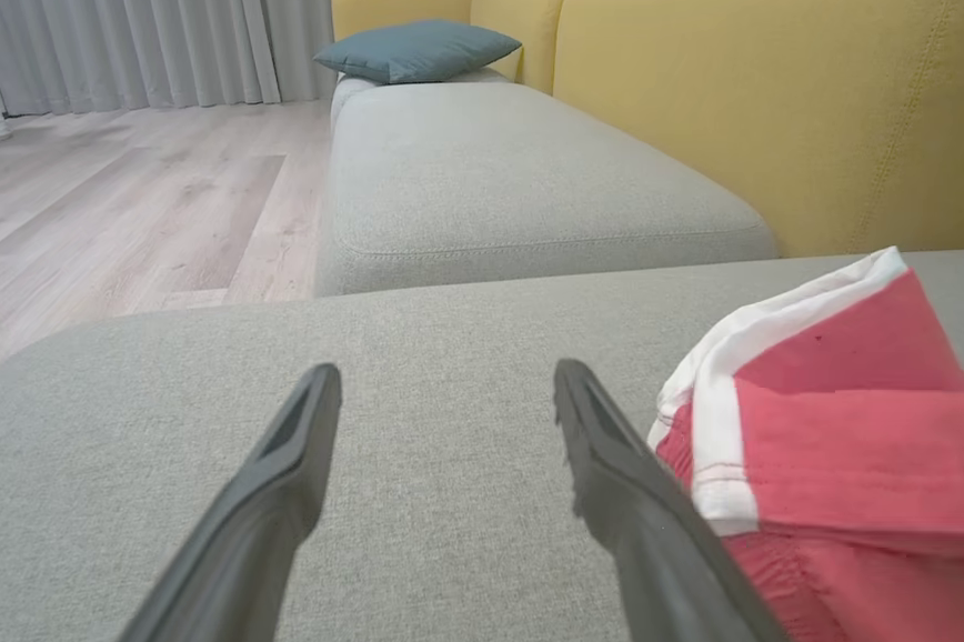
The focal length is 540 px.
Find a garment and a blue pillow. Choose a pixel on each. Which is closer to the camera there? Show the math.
Garment: at (899, 485), depth ≈ 15.9 cm
Blue pillow: at (417, 50), depth ≈ 153.2 cm
Comparison: 15.9 < 153.2
Answer: garment
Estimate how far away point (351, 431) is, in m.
0.279
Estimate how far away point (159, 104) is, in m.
3.324
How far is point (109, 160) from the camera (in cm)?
225.0
